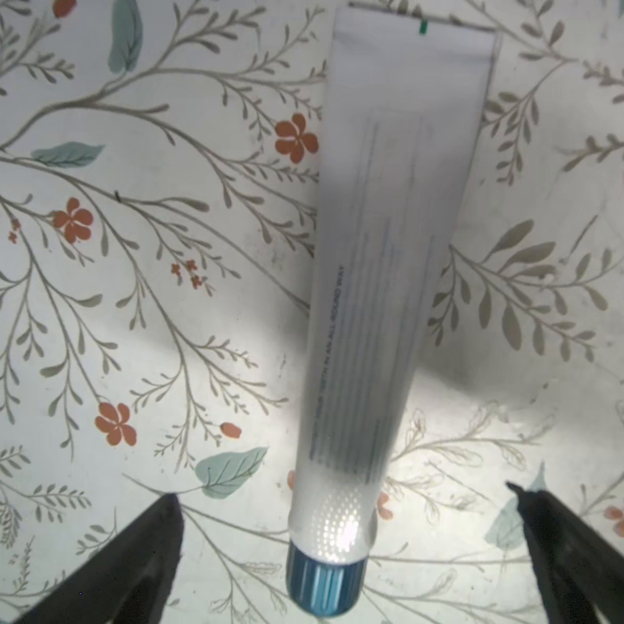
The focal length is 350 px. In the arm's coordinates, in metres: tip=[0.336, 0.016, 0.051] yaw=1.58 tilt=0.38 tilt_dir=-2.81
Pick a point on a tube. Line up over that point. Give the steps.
Tube: at (410, 70)
Where the gripper would land: (354, 492)
Error right in the image ≈ 0.016 m
Error up in the image ≈ 0.120 m
Image right, in the arm's axes = (cos(yaw), sin(yaw)) = (cos(1.58), sin(1.58)) = (-0.009, 1.000)
Image up, in the arm's axes = (-sin(yaw), cos(yaw)) = (-1.000, -0.009)
Move = error right × image right + error up × image up = 0.016 × (-0.009, 1.000) + 0.120 × (-1.000, -0.009) = (-0.120, 0.015) m
Target = tip + move = (0.336, 0.016) + (-0.120, 0.015) = (0.216, 0.031) m
Distance to move = √((-0.120)² + 0.015²) = 0.121 m
Already lined up (within 0.02 m)? 0.121 ≥ 0.02, so no
